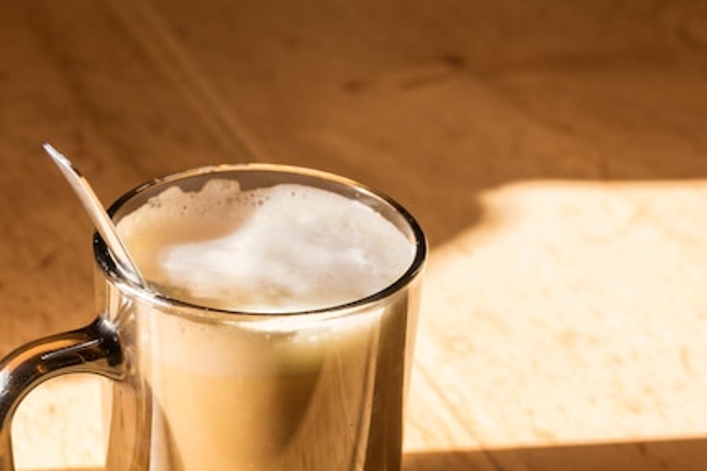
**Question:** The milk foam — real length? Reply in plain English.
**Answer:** It measures roughly 3.0 inches.

